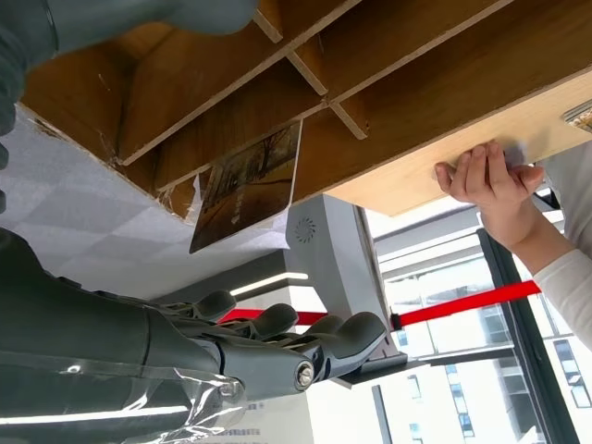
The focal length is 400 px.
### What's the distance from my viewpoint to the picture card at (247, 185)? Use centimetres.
Estimated at 16.0 centimetres.

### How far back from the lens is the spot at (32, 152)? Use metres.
The spot at (32, 152) sits about 1.599 metres away.

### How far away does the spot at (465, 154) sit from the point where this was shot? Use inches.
The camera is 20.2 inches from the spot at (465, 154).

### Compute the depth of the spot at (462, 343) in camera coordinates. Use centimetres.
Its depth is about 390.6 centimetres.

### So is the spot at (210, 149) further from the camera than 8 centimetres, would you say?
Yes

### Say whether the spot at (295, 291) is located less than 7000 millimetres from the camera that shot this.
Yes

